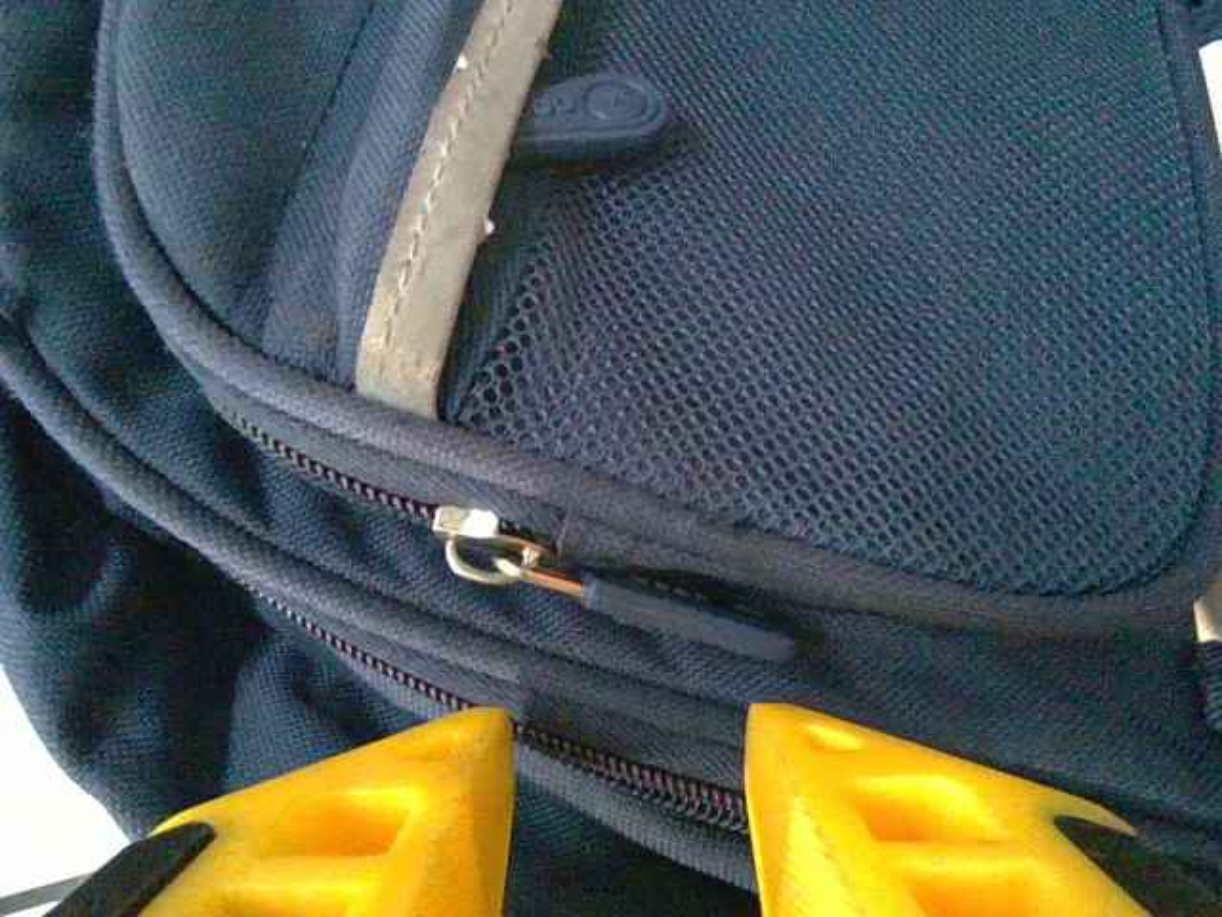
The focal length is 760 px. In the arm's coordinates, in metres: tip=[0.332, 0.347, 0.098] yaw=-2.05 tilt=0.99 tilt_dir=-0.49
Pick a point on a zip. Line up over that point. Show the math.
Zip: pixel (684, 797)
Where the gripper would land: (625, 758)
Offset right in the image ≈ 0.008 m
Offset up in the image ≈ -0.005 m
Image right, in the arm's axes = (cos(yaw), sin(yaw)) = (cos(-2.05), sin(-2.05)) = (-0.461, -0.887)
Image up, in the arm's axes = (-sin(yaw), cos(yaw)) = (0.887, -0.461)
Move = offset right × image right + offset up × image up = 0.008 × (-0.461, -0.887) + (-0.005) × (0.887, -0.461) = (-0.008, -0.005) m
Goal = tip + move = (0.332, 0.347) + (-0.008, -0.005) = (0.324, 0.342) m
Length of the move = √((-0.008)² + (-0.005)²) = 0.009 m
Lined up before moving (within 0.02 m)? 0.009 < 0.02, so yes
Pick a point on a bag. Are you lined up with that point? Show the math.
Bag: pixel (821, 381)
Where the gripper would land: (625, 758)
Offset right in the image ≈ 0.027 m
Offset up in the image ≈ 0.042 m
Image right, in the arm's axes = (cos(yaw), sin(yaw)) = (cos(-2.05), sin(-2.05)) = (-0.461, -0.887)
Image up, in the arm's axes = (-sin(yaw), cos(yaw)) = (0.887, -0.461)
Move = offset right × image right + offset up × image up = 0.027 × (-0.461, -0.887) + 0.042 × (0.887, -0.461) = (0.025, -0.043) m
Goal = tip + move = (0.332, 0.347) + (0.025, -0.043) = (0.357, 0.304) m
Length of the move = √(0.025² + (-0.043)²) = 0.050 m
Lined up (within 0.02 m)? 0.050 ≥ 0.02, so no
